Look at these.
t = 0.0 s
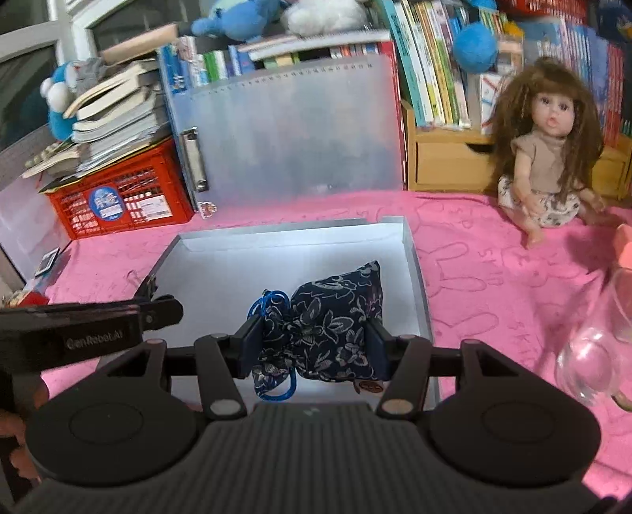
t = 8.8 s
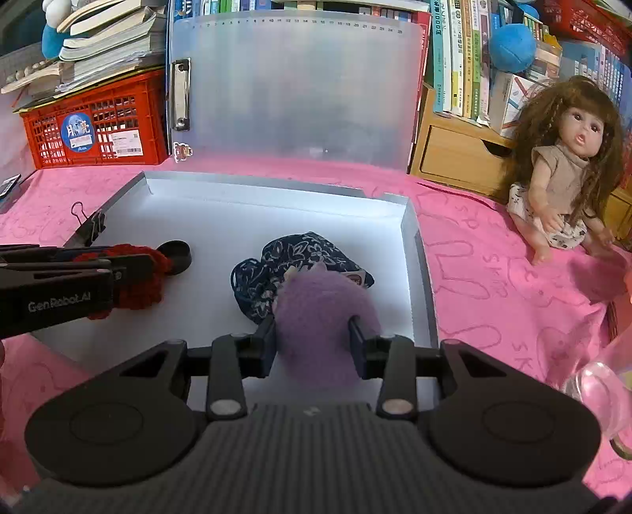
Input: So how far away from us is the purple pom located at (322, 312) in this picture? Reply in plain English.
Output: The depth of the purple pom located at (322, 312) is 5.2 inches.
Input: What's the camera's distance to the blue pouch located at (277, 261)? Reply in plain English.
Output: The blue pouch located at (277, 261) lies at roughly 7.3 inches from the camera.
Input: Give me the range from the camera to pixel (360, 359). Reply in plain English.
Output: Relative to the camera, pixel (360, 359) sits at a depth of 3.9 inches.
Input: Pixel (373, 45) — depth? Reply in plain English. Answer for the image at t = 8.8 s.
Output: Pixel (373, 45) lies at roughly 11.3 inches from the camera.
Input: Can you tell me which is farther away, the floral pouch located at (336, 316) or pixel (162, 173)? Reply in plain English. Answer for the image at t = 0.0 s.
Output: Given the floral pouch located at (336, 316) and pixel (162, 173), the farther one from the lens is pixel (162, 173).
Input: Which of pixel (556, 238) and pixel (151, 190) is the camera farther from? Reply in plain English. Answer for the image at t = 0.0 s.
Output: Between pixel (556, 238) and pixel (151, 190), the greater distance from the camera belongs to pixel (151, 190).
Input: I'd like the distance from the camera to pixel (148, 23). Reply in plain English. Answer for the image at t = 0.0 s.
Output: Seen from the camera, pixel (148, 23) lies at a depth of 20.1 inches.
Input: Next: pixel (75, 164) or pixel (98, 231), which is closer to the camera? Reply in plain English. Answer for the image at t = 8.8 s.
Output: Between pixel (75, 164) and pixel (98, 231), the lens is nearest to pixel (98, 231).
